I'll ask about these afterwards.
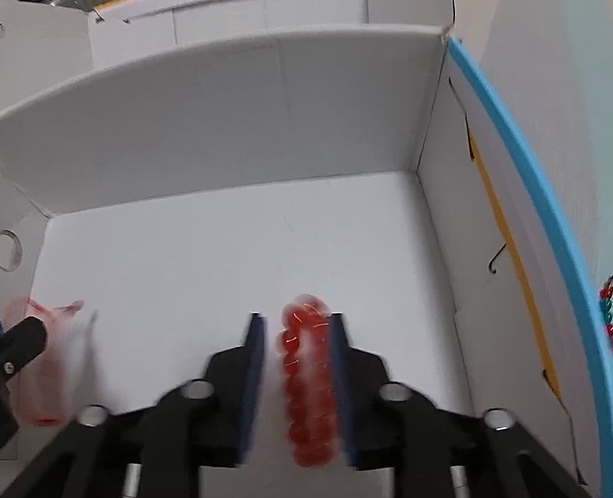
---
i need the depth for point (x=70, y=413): ~17.8 centimetres
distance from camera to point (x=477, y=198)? ~15.5 centimetres
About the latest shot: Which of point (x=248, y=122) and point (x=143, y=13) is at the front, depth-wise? point (x=248, y=122)
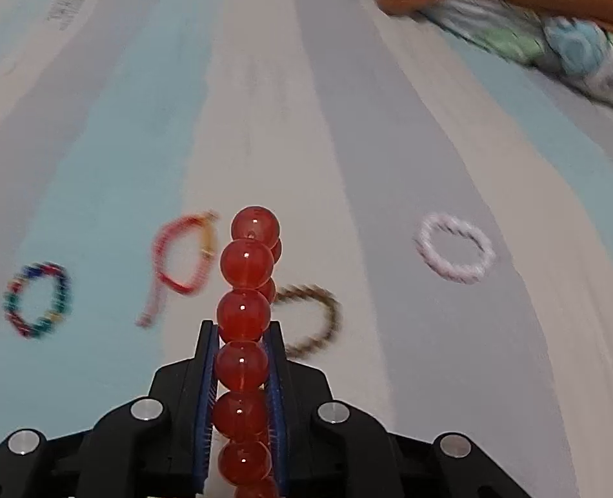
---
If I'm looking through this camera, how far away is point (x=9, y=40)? ~57.9 centimetres
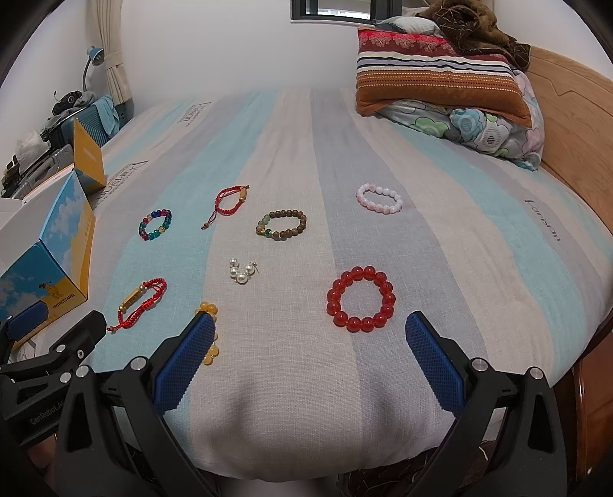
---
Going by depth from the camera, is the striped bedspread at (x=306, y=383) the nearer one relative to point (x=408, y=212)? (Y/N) Y
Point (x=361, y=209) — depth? ~33.3 centimetres
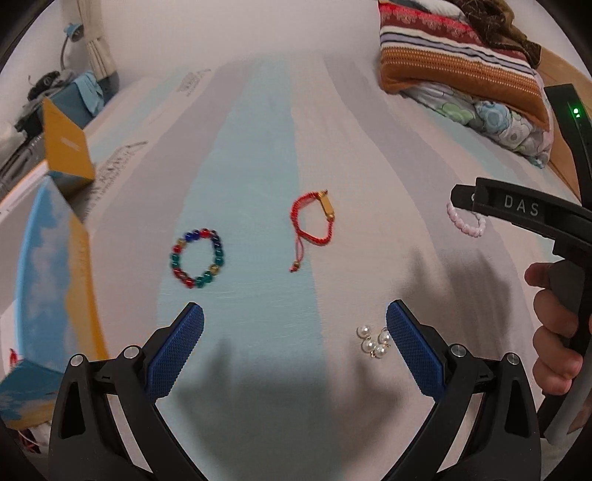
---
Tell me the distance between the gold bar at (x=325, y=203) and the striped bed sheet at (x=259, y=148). ~16.9 centimetres
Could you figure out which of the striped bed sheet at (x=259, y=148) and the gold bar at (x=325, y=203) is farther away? the striped bed sheet
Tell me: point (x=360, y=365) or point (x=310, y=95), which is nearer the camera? point (x=360, y=365)
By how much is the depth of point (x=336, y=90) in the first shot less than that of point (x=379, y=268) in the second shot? 13.0 centimetres
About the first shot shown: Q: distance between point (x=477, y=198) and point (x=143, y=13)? ~40.4 centimetres
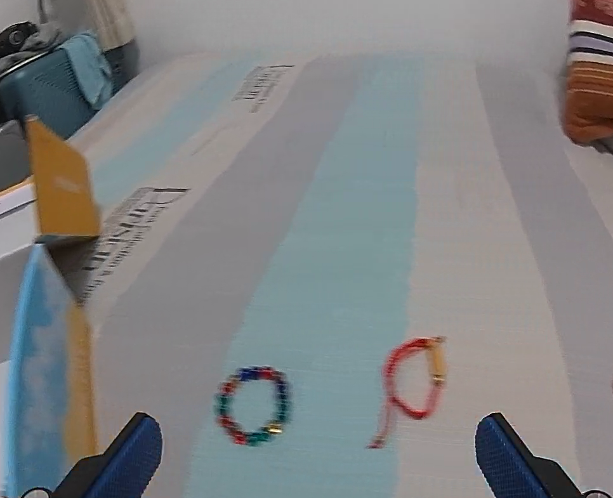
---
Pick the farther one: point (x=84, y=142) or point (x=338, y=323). point (x=84, y=142)
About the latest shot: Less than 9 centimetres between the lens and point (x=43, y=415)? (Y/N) N
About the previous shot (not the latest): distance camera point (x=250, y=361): ~16.0 centimetres
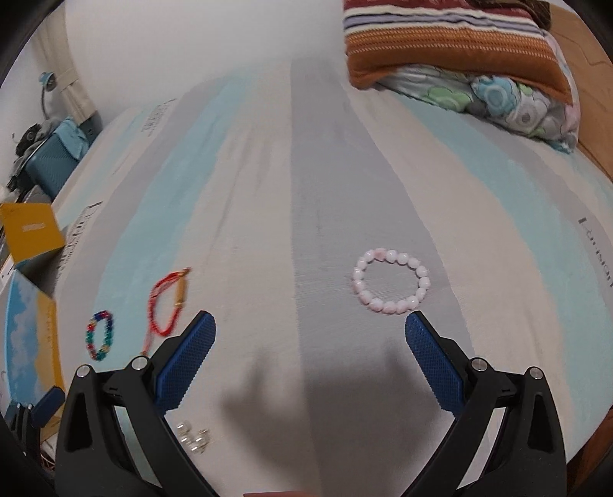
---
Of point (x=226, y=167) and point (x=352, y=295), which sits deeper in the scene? point (x=226, y=167)
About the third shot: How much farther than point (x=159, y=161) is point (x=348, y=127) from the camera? ~15.3 centimetres
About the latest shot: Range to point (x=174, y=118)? ~59.1 centimetres
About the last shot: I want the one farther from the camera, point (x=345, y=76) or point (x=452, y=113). point (x=345, y=76)
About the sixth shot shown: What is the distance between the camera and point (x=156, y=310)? ~20.8 centimetres
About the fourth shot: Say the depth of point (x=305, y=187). ~27.9 centimetres
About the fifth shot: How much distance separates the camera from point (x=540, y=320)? ~32.0 centimetres
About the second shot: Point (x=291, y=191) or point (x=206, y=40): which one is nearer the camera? point (x=291, y=191)
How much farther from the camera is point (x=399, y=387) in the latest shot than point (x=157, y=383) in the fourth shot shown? 9.7 centimetres
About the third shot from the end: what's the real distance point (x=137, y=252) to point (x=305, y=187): ~21.9 centimetres
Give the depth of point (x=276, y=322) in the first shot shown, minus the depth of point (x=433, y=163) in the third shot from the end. -13.6 centimetres
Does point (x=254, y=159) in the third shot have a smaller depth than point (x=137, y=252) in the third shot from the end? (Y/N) N
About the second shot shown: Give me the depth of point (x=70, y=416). ~21.4 centimetres
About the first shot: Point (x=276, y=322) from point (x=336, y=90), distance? ~14.1 centimetres
